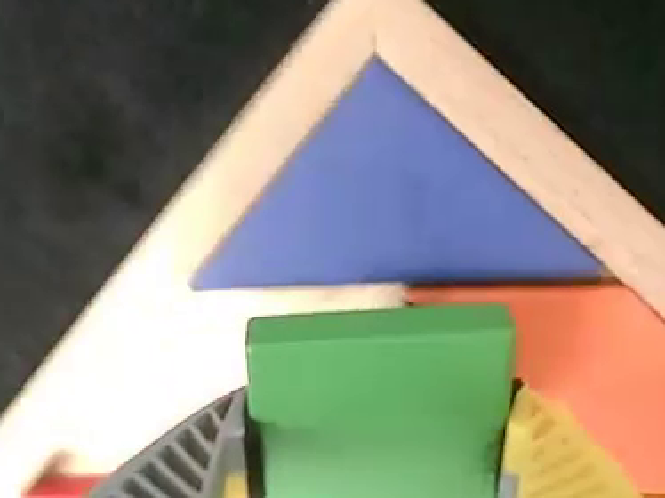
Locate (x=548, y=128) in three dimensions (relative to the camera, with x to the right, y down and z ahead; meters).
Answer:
(0.032, -0.018, 0.123)

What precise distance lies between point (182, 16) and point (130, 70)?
1.2 cm

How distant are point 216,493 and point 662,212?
0.081 meters

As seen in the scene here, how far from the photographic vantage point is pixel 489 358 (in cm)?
11.1

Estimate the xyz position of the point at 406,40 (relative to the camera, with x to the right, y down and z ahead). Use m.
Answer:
(0.011, -0.031, 0.122)

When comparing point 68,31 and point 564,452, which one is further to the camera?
point 68,31

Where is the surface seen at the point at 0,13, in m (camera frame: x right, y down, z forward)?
(-0.053, -0.038, 0.132)

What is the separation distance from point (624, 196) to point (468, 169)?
24 mm

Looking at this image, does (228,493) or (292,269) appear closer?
(228,493)

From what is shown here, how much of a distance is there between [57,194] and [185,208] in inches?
0.92

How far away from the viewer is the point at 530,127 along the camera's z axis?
0.403 feet

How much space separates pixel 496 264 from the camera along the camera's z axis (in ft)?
0.422

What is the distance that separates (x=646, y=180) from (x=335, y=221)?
0.161 ft

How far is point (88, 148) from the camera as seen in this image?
135 millimetres

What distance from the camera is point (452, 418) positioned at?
114 mm

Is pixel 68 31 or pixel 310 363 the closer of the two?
pixel 310 363

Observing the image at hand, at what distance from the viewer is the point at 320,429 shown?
11.4cm

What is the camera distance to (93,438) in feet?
0.470

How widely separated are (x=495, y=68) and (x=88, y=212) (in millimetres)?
71

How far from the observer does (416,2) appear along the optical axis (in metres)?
0.121

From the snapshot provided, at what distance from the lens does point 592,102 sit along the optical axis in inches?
4.99
